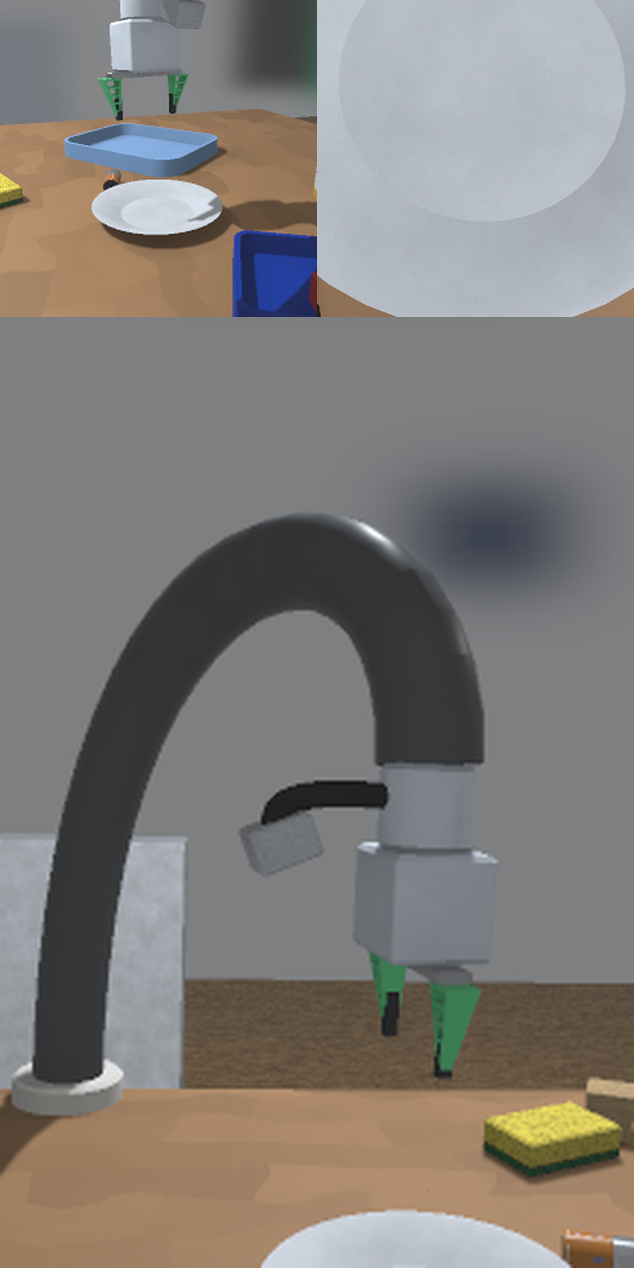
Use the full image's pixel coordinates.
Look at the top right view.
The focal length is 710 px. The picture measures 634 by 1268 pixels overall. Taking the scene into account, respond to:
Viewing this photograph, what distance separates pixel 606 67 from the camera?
0.791ft

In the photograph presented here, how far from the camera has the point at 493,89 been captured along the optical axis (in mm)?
247

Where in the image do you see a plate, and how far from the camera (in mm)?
(478, 80), 246 mm

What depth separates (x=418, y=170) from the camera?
0.261m

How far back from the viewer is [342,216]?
262 mm
